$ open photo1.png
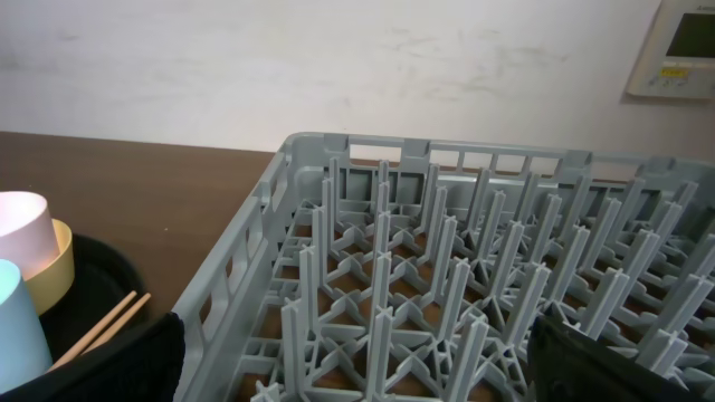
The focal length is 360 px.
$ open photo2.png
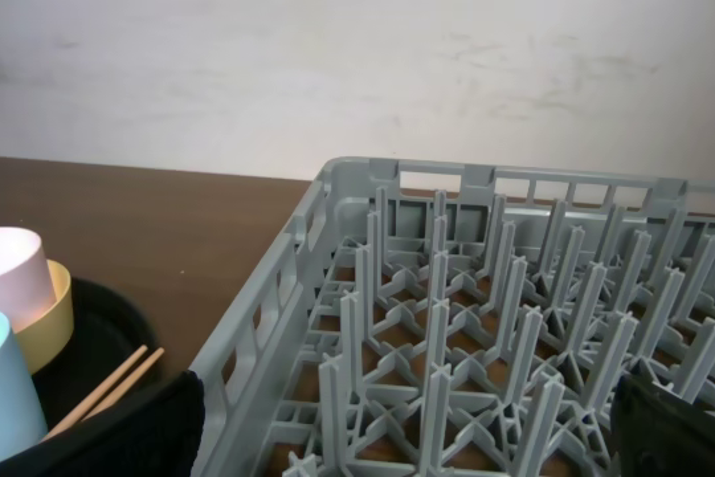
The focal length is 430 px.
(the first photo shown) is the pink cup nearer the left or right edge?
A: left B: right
A
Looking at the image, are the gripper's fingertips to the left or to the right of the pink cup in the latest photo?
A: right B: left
A
